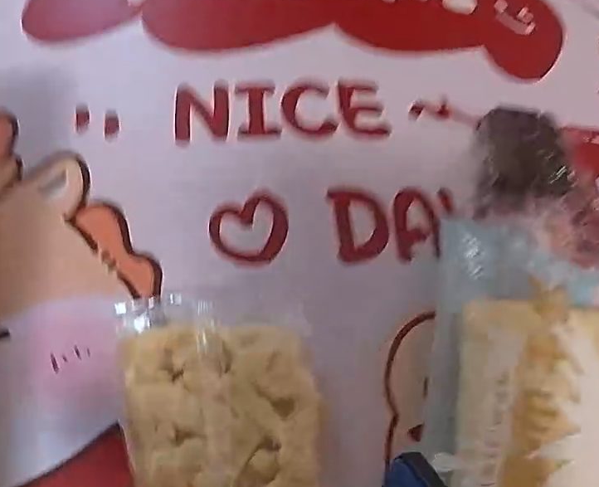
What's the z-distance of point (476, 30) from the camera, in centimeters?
~25.7 cm

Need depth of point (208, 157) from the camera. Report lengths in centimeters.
~20.0 cm

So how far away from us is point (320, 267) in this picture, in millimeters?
~186 mm

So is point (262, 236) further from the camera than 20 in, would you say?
no

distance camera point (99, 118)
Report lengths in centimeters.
~20.4 cm

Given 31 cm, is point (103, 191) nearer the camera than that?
yes

